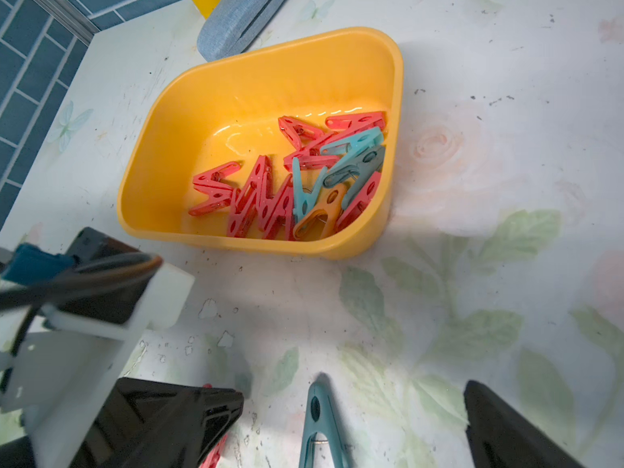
Estimate the depth separation of the spot at (58, 202) relative to the spot at (310, 203).
Answer:
20.3 centimetres
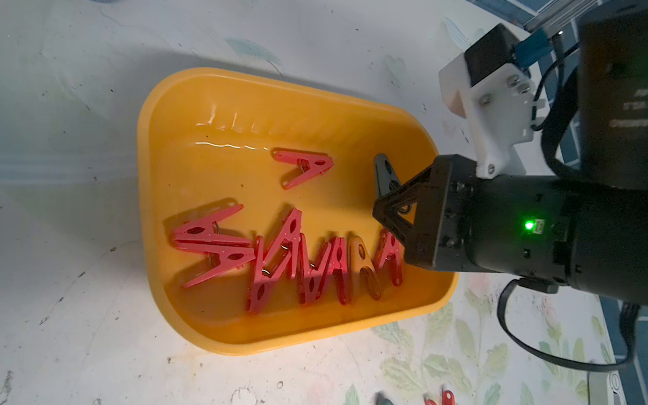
Estimate the depth separation of the spot at (336, 311) relative to the spot at (469, 183).
Answer:
5.9 centimetres
